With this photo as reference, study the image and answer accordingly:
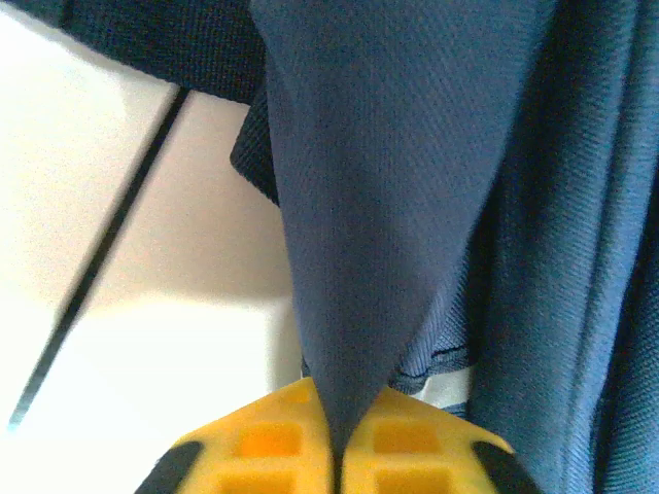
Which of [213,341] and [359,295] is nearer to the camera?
[359,295]

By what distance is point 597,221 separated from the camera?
0.301 ft

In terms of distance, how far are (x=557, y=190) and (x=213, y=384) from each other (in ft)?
0.327

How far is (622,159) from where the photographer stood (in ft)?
0.291

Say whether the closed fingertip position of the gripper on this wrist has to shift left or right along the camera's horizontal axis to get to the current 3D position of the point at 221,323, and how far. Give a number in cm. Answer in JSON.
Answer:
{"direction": "left", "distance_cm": 3.0}

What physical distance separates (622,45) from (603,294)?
55 millimetres

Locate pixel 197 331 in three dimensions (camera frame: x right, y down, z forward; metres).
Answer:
(-0.034, 0.021, 0.105)

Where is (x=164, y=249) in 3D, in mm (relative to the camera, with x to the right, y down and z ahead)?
(-38, 0, 95)

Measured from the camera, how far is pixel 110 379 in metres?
0.095

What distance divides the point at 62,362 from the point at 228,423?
0.146 feet

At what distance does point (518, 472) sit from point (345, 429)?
2.7 cm

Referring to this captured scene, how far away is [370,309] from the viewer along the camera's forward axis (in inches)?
2.53

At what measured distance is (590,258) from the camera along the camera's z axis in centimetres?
9.4

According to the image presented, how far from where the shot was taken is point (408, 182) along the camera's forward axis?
0.061 meters

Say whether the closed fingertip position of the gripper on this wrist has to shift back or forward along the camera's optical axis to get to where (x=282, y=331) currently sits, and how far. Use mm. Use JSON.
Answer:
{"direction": "forward", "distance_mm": 28}

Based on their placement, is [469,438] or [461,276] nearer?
[469,438]

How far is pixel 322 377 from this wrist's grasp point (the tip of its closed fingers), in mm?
28

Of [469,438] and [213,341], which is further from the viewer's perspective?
[213,341]

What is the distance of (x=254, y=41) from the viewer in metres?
0.088

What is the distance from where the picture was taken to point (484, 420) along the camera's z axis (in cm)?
11.4

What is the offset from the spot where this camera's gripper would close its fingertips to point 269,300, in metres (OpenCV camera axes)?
(-0.018, -0.020, 0.023)

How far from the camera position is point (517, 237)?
99mm

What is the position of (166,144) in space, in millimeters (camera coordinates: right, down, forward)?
(-36, -23, 90)

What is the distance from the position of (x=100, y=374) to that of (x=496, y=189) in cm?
10.4
